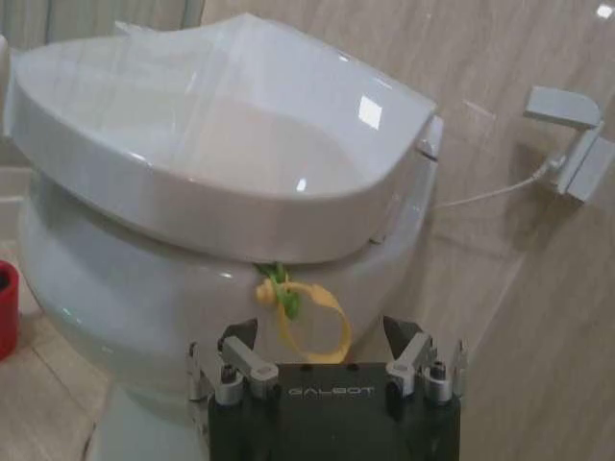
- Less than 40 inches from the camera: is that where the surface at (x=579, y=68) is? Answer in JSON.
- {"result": true}
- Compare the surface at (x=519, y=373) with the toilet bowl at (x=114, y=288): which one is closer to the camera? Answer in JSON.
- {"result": "toilet bowl at (x=114, y=288)"}
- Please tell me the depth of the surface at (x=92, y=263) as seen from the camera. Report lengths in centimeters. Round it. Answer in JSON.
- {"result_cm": 23}
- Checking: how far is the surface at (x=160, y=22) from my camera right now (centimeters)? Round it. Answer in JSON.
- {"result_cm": 94}
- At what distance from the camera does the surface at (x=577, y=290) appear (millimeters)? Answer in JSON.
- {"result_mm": 478}
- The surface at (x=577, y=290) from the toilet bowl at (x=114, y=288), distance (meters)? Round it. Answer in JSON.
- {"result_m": 0.61}
